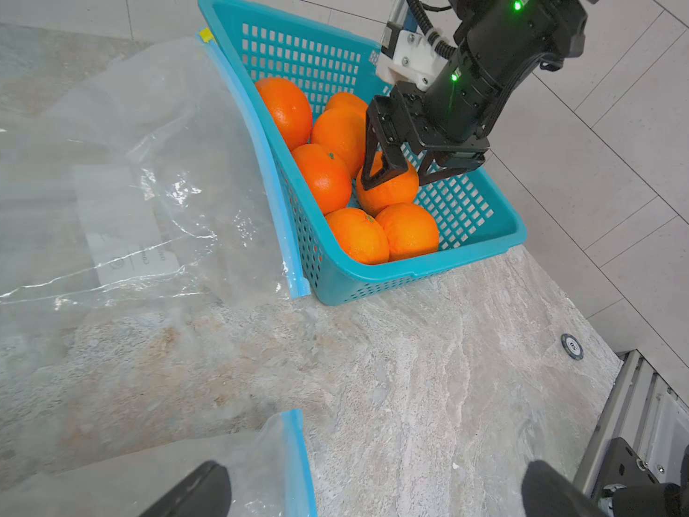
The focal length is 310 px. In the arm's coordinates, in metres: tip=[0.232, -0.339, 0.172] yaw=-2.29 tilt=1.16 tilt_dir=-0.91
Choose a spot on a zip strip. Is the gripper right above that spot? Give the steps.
Zip strip: pixel (302, 484)
Going straight down, the gripper lands at: (282, 508)
Gap right in the image ~ 0.010 m
Gap up in the image ~ 0.013 m
Image right, in the arm's axes = (cos(yaw), sin(yaw)) = (cos(-2.29), sin(-2.29)) = (-0.659, -0.752)
Image up, in the arm's axes = (-sin(yaw), cos(yaw)) = (0.752, -0.659)
Move = gap right * image right + gap up * image up = 0.010 * (-0.659, -0.752) + 0.013 * (0.752, -0.659) = (0.003, -0.016) m
New position = tip + move = (0.232, -0.339) + (0.003, -0.016) = (0.235, -0.355) m
Length of the move = sqrt(0.003**2 + (-0.016)**2) = 0.016 m
Lined up (within 0.02 m)? 0.016 < 0.02, so yes
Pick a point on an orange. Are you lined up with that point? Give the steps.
Orange: pixel (389, 190)
Going straight down, the gripper lands at: (282, 508)
Gap right in the image ~ 0.050 m
Gap up in the image ~ 0.263 m
Image right, in the arm's axes = (cos(yaw), sin(yaw)) = (cos(-2.29), sin(-2.29)) = (-0.659, -0.752)
Image up, in the arm's axes = (-sin(yaw), cos(yaw)) = (0.752, -0.659)
Move = gap right * image right + gap up * image up = 0.050 * (-0.659, -0.752) + 0.263 * (0.752, -0.659) = (0.165, -0.211) m
New position = tip + move = (0.232, -0.339) + (0.165, -0.211) = (0.397, -0.550) m
Length of the move = sqrt(0.165**2 + (-0.211)**2) = 0.268 m
Lined up (within 0.02 m)? 0.268 >= 0.02, so no
